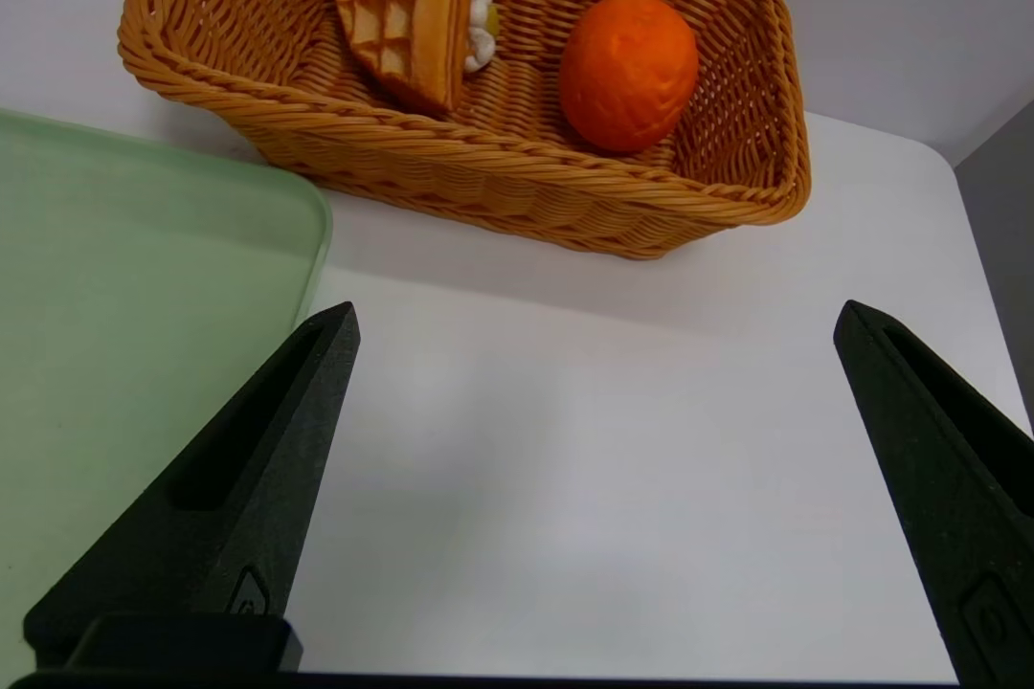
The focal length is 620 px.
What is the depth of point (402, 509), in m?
0.26
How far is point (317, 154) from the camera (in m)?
0.29
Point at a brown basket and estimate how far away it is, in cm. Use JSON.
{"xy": [495, 168], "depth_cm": 25.0}
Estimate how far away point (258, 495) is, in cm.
7.7
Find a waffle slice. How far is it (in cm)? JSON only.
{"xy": [406, 34], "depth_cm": 31.4}
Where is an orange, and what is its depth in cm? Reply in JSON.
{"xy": [627, 77], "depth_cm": 31.1}
